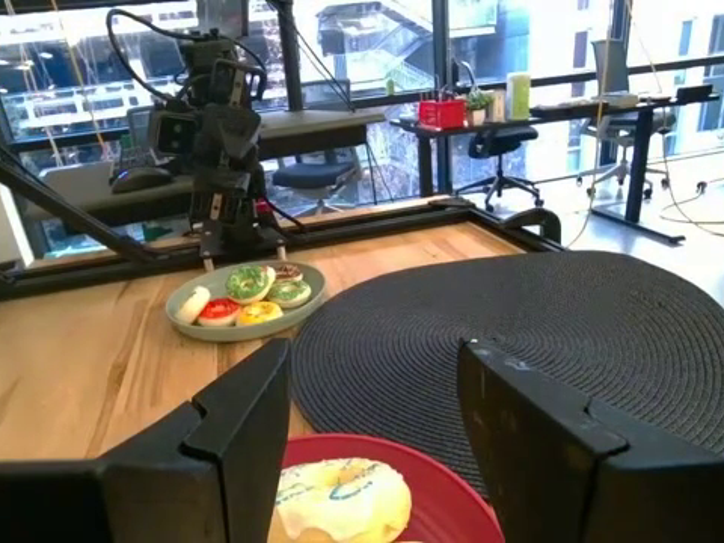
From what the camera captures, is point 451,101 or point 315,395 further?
point 451,101

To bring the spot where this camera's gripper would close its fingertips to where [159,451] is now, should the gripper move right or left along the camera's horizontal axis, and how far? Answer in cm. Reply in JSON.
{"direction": "left", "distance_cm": 2.8}

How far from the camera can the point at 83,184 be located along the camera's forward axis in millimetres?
1035

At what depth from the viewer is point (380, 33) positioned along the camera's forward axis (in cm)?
346.0

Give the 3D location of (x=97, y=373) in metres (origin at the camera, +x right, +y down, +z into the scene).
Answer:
(-0.258, 0.099, 0.455)

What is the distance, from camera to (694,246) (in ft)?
9.788

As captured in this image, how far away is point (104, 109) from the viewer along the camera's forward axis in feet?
10.836

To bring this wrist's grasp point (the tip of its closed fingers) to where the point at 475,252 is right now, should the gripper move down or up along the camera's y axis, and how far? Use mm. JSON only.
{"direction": "up", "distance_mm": 45}

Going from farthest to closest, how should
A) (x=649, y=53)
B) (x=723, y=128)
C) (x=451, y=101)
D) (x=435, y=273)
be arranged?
(x=723, y=128) → (x=649, y=53) → (x=451, y=101) → (x=435, y=273)

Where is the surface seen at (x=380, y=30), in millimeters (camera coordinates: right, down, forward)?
(129, -1701, 3457)

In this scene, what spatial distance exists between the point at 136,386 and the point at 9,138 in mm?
3752

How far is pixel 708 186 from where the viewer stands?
3.920m

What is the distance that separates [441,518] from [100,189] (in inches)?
38.96

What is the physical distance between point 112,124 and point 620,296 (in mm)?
3647

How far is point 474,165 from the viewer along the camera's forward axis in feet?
11.889

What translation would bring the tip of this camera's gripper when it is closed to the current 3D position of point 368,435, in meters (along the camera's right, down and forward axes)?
(0.001, 0.099, 0.242)

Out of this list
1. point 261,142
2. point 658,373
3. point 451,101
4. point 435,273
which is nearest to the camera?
point 658,373

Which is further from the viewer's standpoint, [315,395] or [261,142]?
[261,142]

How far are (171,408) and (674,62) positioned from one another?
5.021 meters

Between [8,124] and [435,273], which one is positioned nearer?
[435,273]

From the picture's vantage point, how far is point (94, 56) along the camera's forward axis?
318.9 centimetres

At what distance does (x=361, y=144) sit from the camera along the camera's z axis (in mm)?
1160

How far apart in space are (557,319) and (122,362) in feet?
1.412

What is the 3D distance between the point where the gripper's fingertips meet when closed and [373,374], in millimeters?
321

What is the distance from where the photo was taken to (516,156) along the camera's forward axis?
3.662 metres

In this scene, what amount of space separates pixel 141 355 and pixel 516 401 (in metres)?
0.481

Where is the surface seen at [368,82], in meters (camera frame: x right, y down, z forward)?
(0.044, -1.370, 3.540)
